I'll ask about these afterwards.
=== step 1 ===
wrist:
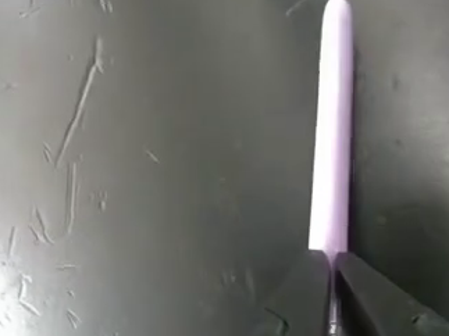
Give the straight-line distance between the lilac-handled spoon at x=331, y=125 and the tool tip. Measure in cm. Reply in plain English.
Distance from the fingertips to the lilac-handled spoon at x=331, y=125: 4.0 centimetres.
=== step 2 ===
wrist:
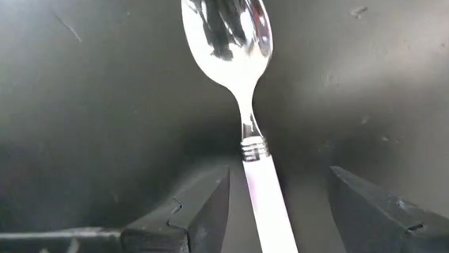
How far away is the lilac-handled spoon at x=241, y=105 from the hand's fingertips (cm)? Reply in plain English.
Distance from the fingertips to the lilac-handled spoon at x=241, y=105: 3.4 centimetres.
